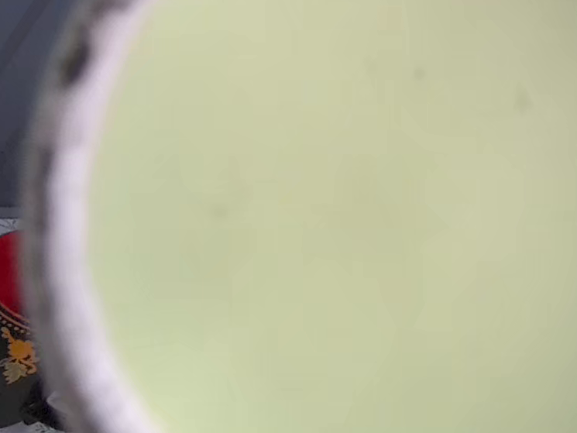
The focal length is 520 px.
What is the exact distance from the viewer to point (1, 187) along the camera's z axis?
2.302 feet

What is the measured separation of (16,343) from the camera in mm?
460

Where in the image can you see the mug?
(412, 206)

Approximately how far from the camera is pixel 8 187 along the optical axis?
0.710 metres

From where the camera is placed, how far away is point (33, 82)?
0.618 metres

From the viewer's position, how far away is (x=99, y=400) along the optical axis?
73 mm

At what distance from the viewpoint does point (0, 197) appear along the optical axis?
0.716 m

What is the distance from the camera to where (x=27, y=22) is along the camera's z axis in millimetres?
564
